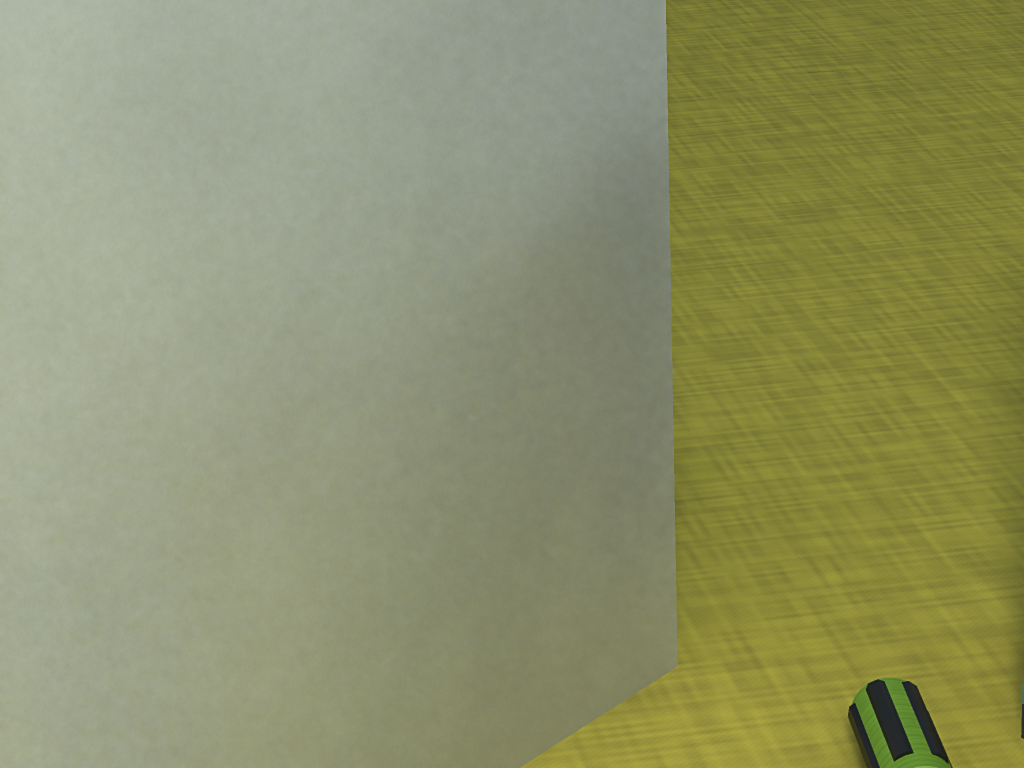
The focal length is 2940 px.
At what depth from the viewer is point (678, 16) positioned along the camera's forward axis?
154.1 cm

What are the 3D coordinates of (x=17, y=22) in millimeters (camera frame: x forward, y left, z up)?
(592, 100, 73)

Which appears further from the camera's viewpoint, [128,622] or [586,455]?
[586,455]

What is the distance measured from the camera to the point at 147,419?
0.645 metres

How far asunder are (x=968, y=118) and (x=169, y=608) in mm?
759

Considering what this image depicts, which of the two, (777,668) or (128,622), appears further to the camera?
(777,668)

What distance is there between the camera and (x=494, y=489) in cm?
75.2

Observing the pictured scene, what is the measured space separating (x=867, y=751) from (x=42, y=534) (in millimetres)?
241

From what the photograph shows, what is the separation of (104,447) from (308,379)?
6.6cm

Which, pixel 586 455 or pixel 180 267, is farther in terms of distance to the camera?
pixel 586 455

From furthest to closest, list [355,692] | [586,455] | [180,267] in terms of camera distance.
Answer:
[586,455] > [355,692] > [180,267]

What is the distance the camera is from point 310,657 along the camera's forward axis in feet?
2.318

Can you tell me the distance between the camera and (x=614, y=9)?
75.1cm

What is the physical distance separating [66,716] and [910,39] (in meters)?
0.922

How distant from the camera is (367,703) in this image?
28.65 inches

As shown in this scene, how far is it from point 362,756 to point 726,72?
0.759m

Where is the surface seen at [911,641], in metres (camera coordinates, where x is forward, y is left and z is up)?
(0.848, -0.115, -0.074)

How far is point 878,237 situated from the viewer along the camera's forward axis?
119.0cm

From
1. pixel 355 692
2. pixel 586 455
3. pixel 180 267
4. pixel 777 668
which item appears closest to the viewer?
pixel 180 267

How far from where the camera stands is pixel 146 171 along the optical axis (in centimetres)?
63.0

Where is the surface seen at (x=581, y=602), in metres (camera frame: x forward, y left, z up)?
(0.793, -0.019, -0.059)

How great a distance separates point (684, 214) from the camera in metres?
1.227

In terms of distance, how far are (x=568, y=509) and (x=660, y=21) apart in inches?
5.15
